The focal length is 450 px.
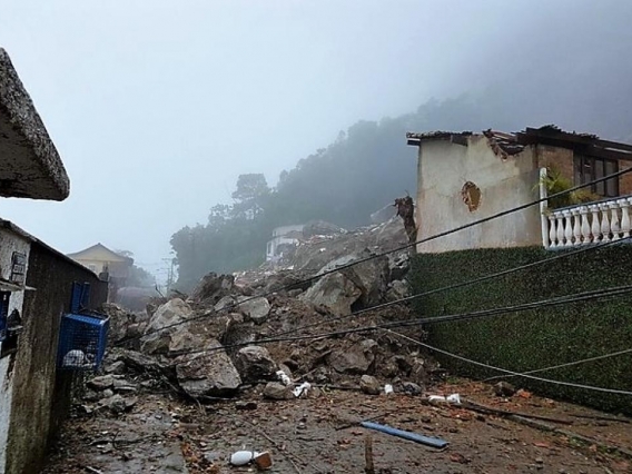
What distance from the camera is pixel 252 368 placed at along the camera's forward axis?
8372mm

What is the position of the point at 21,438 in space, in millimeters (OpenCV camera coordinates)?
(-2212, 1518, 3362)

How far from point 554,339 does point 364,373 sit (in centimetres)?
359

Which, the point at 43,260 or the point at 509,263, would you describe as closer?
the point at 43,260

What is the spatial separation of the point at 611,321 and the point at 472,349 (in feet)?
10.3

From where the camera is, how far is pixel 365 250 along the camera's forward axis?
1716cm

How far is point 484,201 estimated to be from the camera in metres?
9.62

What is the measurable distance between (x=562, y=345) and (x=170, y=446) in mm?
6262

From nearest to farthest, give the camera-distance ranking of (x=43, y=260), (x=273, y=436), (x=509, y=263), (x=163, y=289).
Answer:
(x=43, y=260) → (x=273, y=436) → (x=509, y=263) → (x=163, y=289)

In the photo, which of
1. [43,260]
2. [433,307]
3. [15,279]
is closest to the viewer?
[15,279]

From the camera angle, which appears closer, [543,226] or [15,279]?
[15,279]

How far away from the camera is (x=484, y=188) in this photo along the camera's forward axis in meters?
9.61

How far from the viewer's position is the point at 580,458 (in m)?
5.24

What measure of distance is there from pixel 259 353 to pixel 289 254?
19.8 meters

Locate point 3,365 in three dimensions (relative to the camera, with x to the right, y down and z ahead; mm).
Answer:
(-1842, 759, 2640)

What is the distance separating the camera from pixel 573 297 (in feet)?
8.94

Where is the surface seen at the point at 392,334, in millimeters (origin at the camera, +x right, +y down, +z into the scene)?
(1809, 2310, 10629)

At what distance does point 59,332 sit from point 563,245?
740cm

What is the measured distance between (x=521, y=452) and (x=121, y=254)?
44502mm

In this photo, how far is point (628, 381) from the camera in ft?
21.0

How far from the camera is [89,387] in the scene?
7.39m

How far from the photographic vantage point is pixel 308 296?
1201 cm
